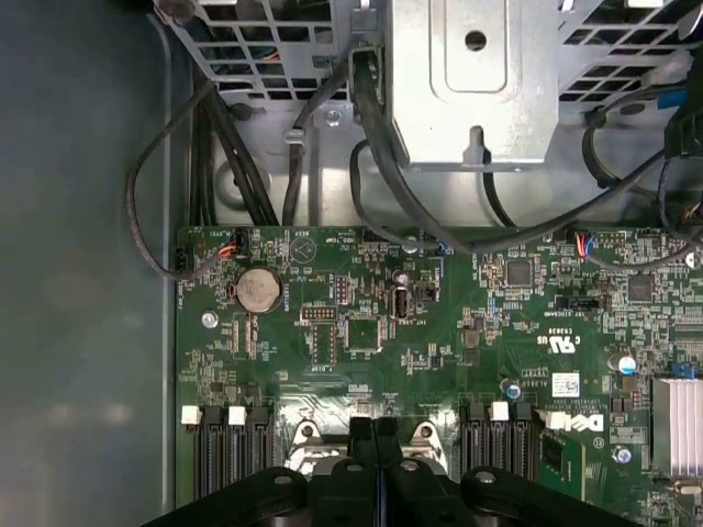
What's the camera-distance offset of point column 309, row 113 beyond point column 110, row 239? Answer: Roughly 5.9 cm
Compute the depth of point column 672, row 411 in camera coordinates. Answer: Roughly 19.4 cm
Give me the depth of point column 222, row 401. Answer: Roughly 20.5 cm
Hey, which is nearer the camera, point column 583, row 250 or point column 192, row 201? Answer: Point column 583, row 250
